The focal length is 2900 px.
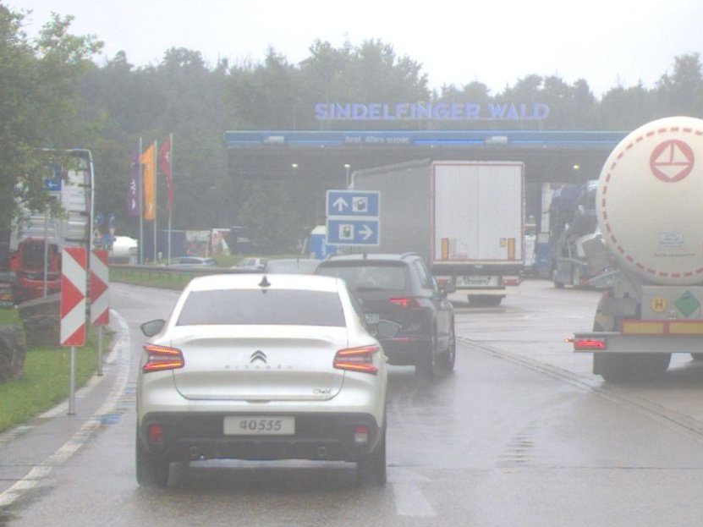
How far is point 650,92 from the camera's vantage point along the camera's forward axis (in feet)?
116

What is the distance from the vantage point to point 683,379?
1375 inches

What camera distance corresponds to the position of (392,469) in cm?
1948

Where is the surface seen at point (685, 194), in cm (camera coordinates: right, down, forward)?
(405, -84, 3504)

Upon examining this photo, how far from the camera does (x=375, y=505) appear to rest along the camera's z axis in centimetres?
1914

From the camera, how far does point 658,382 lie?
3491 centimetres

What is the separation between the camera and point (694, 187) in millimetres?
34956

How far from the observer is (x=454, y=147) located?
7821cm

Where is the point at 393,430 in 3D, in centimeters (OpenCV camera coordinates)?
(28, 111, 1934)

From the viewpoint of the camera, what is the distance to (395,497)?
1960cm

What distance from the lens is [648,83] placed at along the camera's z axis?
3527 centimetres
